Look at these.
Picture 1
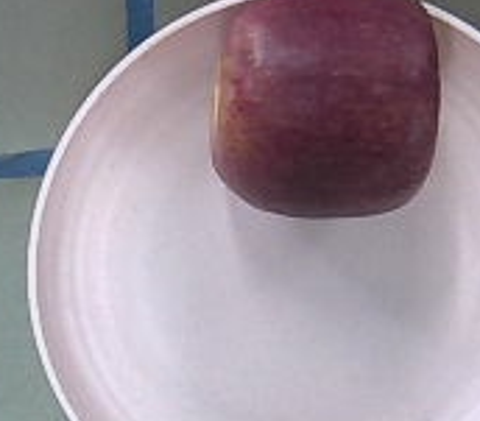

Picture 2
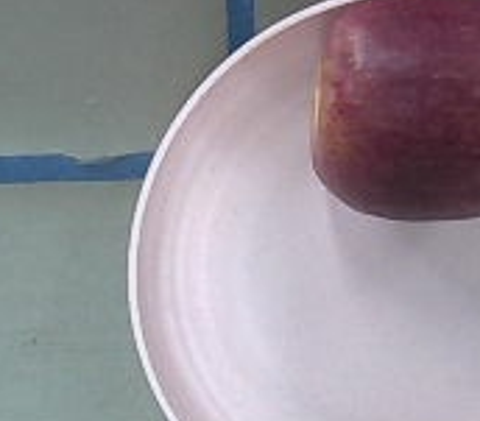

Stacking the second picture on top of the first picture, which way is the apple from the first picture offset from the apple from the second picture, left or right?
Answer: Left.
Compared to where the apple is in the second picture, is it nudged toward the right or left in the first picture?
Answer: Left.
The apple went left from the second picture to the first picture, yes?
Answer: Yes.
